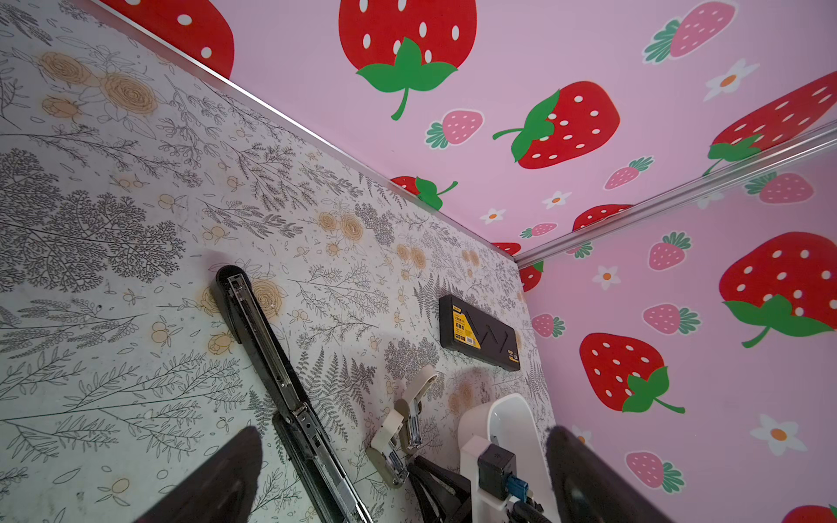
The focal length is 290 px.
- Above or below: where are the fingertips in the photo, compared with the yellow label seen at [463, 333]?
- In the photo, the fingertips are below the yellow label seen at [463, 333].
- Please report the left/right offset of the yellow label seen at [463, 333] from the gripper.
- That's 10.6 centimetres right.
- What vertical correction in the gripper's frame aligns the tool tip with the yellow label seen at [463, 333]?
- The gripper should go 23.2 centimetres down.
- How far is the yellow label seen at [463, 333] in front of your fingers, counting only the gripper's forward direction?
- Around 35.7 centimetres to go.
